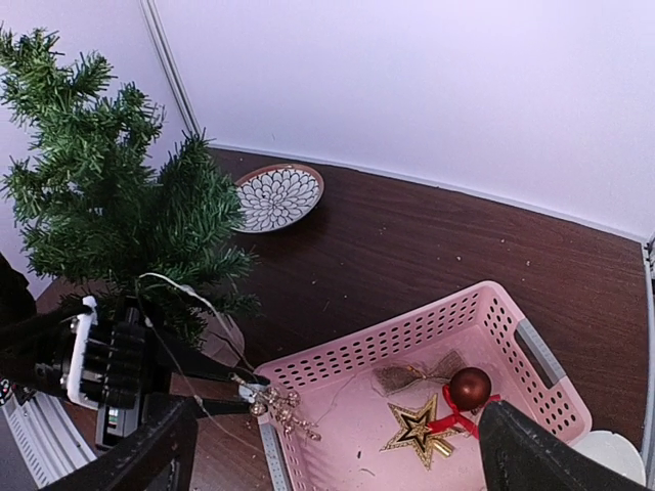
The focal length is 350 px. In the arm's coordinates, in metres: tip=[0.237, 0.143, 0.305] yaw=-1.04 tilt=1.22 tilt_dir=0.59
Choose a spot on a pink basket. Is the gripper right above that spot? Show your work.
Pink basket: at (478, 322)
Spot straight below the gripper: below the image
Error right in the image: about 0.143 m
Error up in the image: about 0.200 m
Image right, in the arm's axes = (cos(yaw), sin(yaw)) = (cos(-1.04), sin(-1.04)) = (0.506, -0.862)
Image up, in the arm's axes = (-sin(yaw), cos(yaw)) = (0.862, 0.506)
Move = error right * image right + error up * image up = 0.143 * (0.506, -0.862) + 0.200 * (0.862, 0.506) = (0.245, -0.022) m
New position = tip + move = (0.237, 0.143) + (0.245, -0.022) = (0.482, 0.121) m
Distance to move = sqrt(0.245^2 + (-0.022)^2) = 0.246 m
Lined up (within 0.02 m)? 0.246 >= 0.02, so no
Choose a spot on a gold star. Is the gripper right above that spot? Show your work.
Gold star: at (415, 435)
Spot straight below the gripper: below the image
Error right in the image: about 0.042 m
Error up in the image: about 0.067 m
Image right, in the arm's axes = (cos(yaw), sin(yaw)) = (cos(-1.04), sin(-1.04)) = (0.506, -0.862)
Image up, in the arm's axes = (-sin(yaw), cos(yaw)) = (0.862, 0.506)
Move = error right * image right + error up * image up = 0.042 * (0.506, -0.862) + 0.067 * (0.862, 0.506) = (0.079, -0.002) m
New position = tip + move = (0.237, 0.143) + (0.079, -0.002) = (0.316, 0.141) m
Distance to move = sqrt(0.079^2 + (-0.002)^2) = 0.079 m
Lined up (within 0.02 m)? 0.079 >= 0.02, so no
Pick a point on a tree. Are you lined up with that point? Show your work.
Tree: at (103, 217)
Spot straight below the gripper: below the image
Error right in the image: about -0.207 m
Error up in the image: about 0.171 m
Image right, in the arm's axes = (cos(yaw), sin(yaw)) = (cos(-1.04), sin(-1.04)) = (0.506, -0.862)
Image up, in the arm's axes = (-sin(yaw), cos(yaw)) = (0.862, 0.506)
Move = error right * image right + error up * image up = -0.207 * (0.506, -0.862) + 0.171 * (0.862, 0.506) = (0.043, 0.265) m
New position = tip + move = (0.237, 0.143) + (0.043, 0.265) = (0.280, 0.408) m
Distance to move = sqrt(0.043^2 + 0.265^2) = 0.268 m
Lined up (within 0.02 m)? 0.268 >= 0.02, so no
